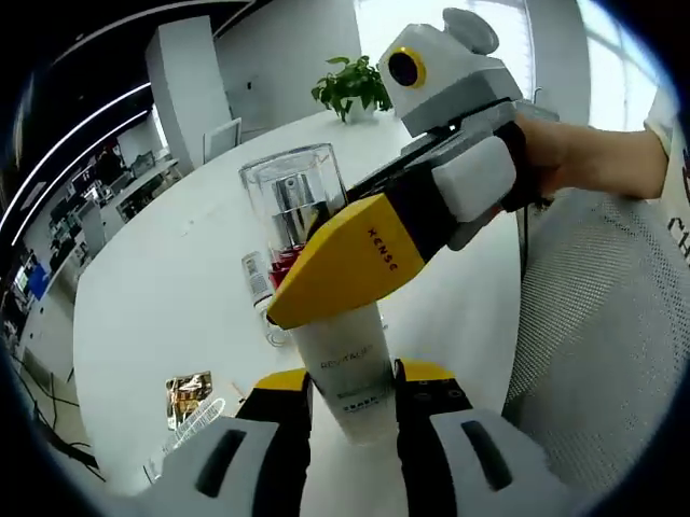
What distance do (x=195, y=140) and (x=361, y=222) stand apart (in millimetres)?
2955

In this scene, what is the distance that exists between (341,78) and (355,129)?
0.863 feet

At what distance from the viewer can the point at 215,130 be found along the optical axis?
89.2cm

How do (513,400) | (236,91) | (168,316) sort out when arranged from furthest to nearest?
1. (236,91)
2. (168,316)
3. (513,400)

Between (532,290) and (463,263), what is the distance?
0.300 ft

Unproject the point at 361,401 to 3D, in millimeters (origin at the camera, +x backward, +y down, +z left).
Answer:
(-88, 65, -5)

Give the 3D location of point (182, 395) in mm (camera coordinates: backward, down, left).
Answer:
(-155, 145, 175)

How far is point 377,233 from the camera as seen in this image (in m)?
0.062

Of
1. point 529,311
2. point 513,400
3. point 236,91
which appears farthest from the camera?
point 236,91

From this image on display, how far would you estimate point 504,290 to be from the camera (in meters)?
0.205

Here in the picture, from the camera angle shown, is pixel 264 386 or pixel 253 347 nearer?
pixel 264 386

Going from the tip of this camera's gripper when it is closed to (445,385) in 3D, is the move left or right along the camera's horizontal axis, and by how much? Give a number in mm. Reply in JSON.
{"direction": "right", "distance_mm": 41}

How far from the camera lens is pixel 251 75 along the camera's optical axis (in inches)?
86.54

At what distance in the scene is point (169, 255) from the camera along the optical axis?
1.123 feet

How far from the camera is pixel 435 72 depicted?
0.272 feet

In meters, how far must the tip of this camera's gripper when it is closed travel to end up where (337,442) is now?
0.091

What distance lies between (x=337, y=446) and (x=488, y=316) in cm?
17.9

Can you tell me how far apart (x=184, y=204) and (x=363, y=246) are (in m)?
0.687

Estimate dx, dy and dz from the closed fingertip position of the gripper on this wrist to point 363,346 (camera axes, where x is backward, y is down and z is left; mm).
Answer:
(37, -14, -8)

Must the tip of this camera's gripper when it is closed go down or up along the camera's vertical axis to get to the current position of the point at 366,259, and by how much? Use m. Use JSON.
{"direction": "up", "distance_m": 0.050}

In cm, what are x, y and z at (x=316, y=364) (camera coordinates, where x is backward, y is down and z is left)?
(-8.8, 4.5, 1.4)

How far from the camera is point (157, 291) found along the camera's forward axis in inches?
10.79

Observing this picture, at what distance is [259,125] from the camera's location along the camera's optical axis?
110.10 inches

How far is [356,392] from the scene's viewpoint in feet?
0.290

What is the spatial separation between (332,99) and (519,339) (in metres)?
1.058

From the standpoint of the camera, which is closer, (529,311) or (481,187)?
(481,187)

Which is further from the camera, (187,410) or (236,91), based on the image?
(236,91)
